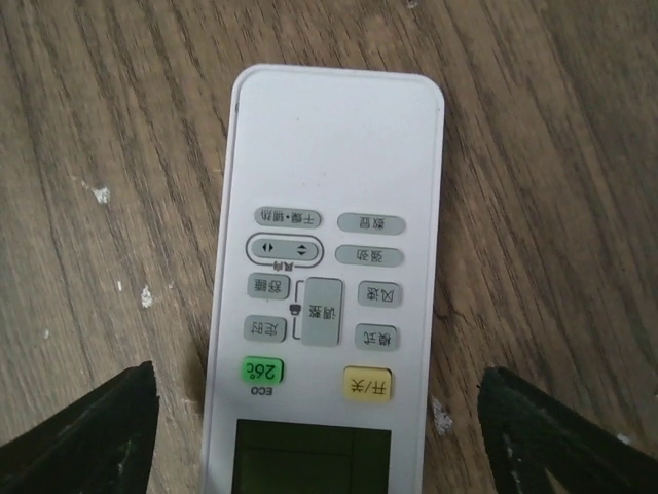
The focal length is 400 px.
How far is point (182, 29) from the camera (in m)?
0.118
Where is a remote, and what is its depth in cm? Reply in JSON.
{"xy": [319, 357], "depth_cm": 10.1}
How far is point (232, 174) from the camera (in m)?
0.104
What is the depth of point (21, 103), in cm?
11.7
